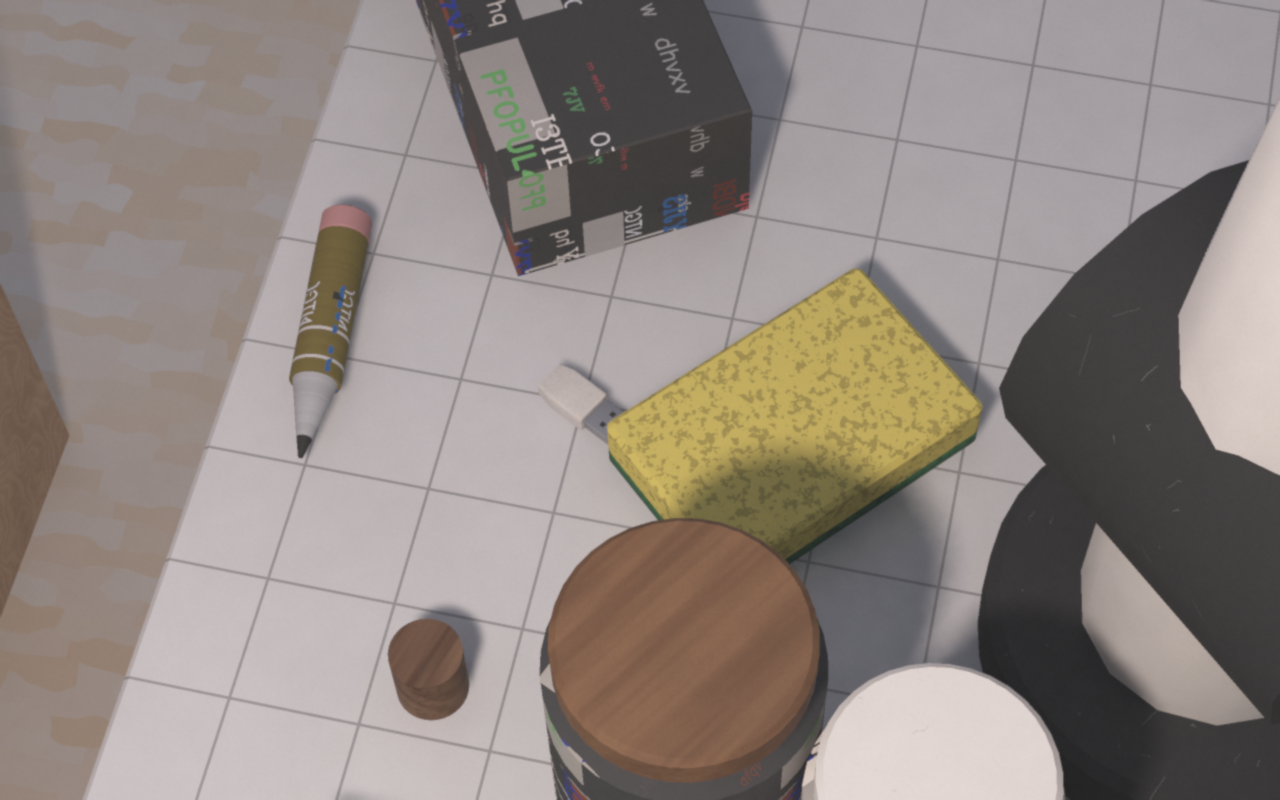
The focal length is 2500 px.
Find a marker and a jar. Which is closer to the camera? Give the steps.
Marker: pixel (328, 316), depth ≈ 88.9 cm
Jar: pixel (683, 669), depth ≈ 68.1 cm
Comparison: 68.1 < 88.9
Closer to the camera: jar
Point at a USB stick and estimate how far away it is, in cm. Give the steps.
Pixel: (578, 400)
Edges: (547, 377), (608, 422)
Size in the image = √((608 − 547)² + (422 − 377)²) = 76 px
Physical size ≈ 2.8 cm
Distance from the camera = focal length × physical size / size in the image = 2500 × 2.8 / 76 = 92.1 cm
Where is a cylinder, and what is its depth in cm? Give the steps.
Pixel: (428, 669)
Edges: (416, 620), (441, 718)
Size in the image = √((441 − 416)² + (718 − 620)²) = 101 px
Physical size ≈ 3.5 cm
Distance from the camera = focal length × physical size / size in the image = 2500 × 3.5 / 101 = 86.6 cm
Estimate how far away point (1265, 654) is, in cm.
66.9
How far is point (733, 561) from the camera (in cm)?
69.7
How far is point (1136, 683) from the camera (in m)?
0.791
